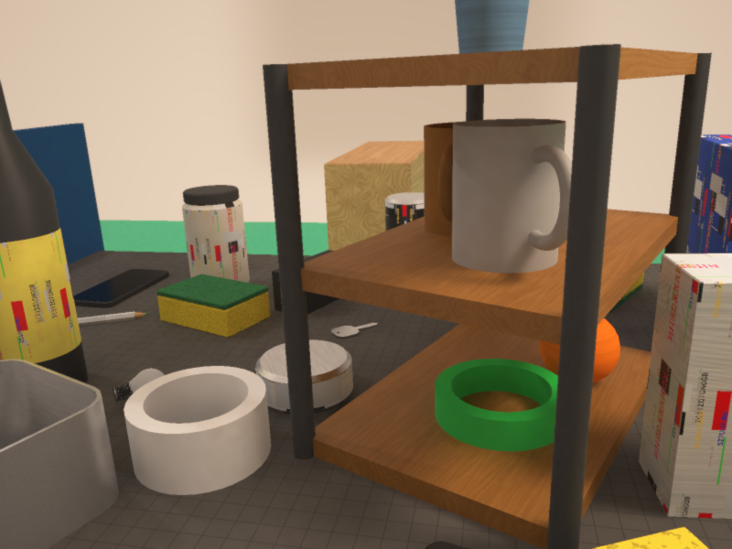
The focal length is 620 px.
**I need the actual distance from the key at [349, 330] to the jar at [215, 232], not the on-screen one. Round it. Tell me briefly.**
Around 22 cm.

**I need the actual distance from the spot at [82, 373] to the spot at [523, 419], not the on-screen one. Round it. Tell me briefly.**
Around 41 cm.

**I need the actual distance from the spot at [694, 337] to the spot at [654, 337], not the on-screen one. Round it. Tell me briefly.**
Around 6 cm.

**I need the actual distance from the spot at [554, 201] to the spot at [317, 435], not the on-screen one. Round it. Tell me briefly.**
Around 24 cm.

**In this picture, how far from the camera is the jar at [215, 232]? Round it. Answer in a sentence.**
The camera is 77 cm from the jar at [215, 232].

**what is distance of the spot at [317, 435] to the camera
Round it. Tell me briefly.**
Roughly 46 cm.

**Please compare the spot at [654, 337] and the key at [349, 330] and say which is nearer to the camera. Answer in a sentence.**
The spot at [654, 337] is in front.

